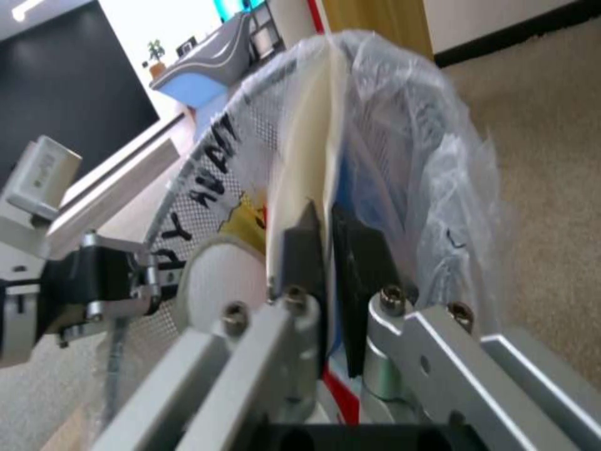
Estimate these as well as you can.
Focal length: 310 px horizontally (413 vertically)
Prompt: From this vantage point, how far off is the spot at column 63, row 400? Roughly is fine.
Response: 38 inches

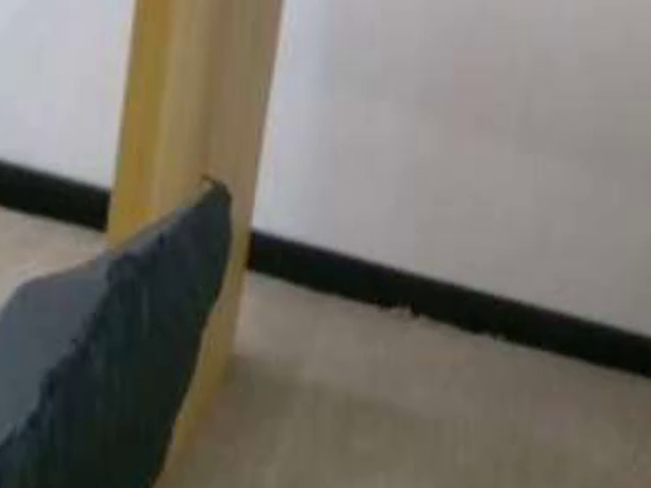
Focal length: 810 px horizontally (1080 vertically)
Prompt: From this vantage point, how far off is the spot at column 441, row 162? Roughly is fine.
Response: 46 inches

